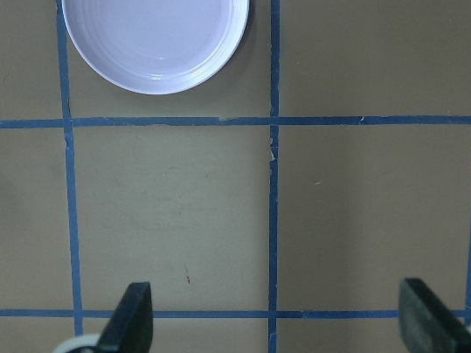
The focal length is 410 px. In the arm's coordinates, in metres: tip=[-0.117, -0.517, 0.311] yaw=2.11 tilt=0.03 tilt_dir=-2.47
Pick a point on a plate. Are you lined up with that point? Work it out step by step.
Plate: pixel (155, 3)
Spot straight below the gripper: (255, 171)
Error right in the image ≈ -0.108 m
Error up in the image ≈ 0.195 m
Image right, in the arm's axes = (cos(yaw), sin(yaw)) = (cos(2.11), sin(2.11)) = (-0.513, 0.858)
Image up, in the arm's axes = (-sin(yaw), cos(yaw)) = (-0.858, -0.513)
Move = error right · image right + error up · image up = -0.108 · (-0.513, 0.858) + 0.195 · (-0.858, -0.513) = (-0.112, -0.193) m
Target = tip + move = (-0.117, -0.517) + (-0.112, -0.193) = (-0.229, -0.710) m
Length of the move = √((-0.112)² + (-0.193)²) = 0.223 m
Lined up (within 0.02 m)? 0.223 ≥ 0.02, so no
